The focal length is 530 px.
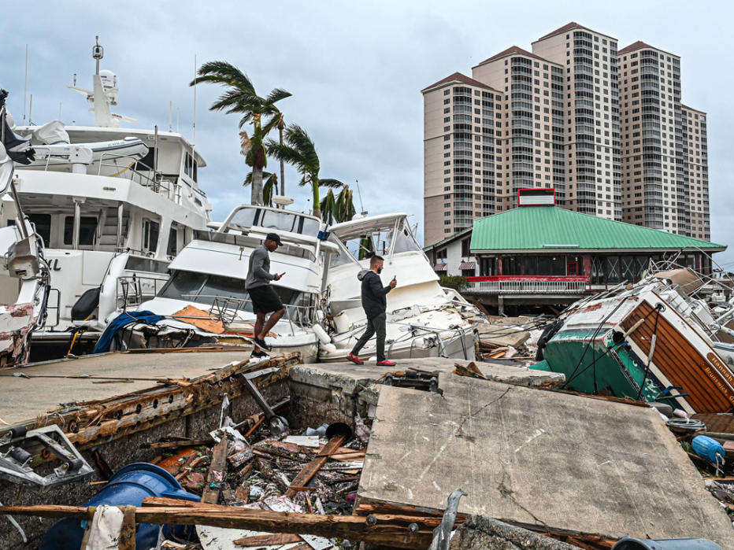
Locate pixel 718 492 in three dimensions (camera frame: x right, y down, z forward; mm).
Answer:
(2964, 1832, 4432)

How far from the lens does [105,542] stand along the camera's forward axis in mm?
2753

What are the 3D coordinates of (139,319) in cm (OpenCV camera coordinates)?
(-367, 72, 864)

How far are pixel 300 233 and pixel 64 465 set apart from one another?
10214 mm

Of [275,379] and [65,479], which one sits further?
[275,379]

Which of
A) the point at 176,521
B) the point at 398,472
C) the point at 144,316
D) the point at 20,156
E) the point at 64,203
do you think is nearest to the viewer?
the point at 176,521

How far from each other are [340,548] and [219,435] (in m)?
2.19

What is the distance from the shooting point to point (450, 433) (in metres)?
4.00

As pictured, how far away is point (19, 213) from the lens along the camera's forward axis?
24.6ft

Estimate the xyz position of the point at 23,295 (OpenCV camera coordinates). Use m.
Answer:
(-4.09, 0.24, 6.40)

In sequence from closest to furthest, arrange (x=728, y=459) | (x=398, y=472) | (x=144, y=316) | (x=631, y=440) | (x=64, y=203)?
(x=398, y=472) → (x=631, y=440) → (x=728, y=459) → (x=144, y=316) → (x=64, y=203)

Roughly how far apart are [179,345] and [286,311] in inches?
95.7

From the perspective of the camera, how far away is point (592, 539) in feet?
9.12

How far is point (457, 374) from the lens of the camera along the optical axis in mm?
5583

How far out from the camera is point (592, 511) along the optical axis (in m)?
3.04

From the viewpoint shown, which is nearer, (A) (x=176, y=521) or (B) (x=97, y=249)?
(A) (x=176, y=521)

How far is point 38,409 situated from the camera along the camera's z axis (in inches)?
143

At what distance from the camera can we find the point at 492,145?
254ft

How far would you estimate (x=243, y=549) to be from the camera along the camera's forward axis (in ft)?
10.5

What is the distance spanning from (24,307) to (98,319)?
4.40 meters

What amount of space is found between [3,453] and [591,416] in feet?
13.8

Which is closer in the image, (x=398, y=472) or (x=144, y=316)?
(x=398, y=472)

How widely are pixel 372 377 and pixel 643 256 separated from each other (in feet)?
123
